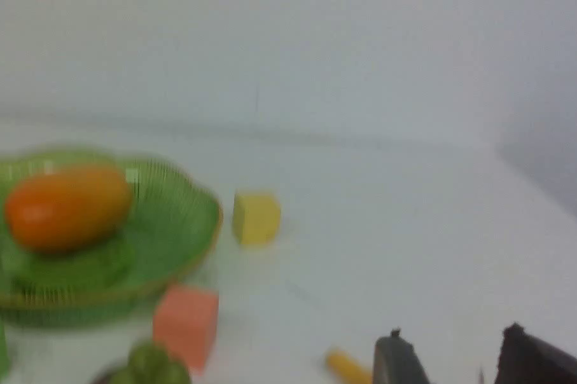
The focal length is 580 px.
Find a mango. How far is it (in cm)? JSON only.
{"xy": [67, 207], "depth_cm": 44.9}
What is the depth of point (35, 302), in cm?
36.6
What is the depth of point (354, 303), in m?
0.461
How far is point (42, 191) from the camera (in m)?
0.448
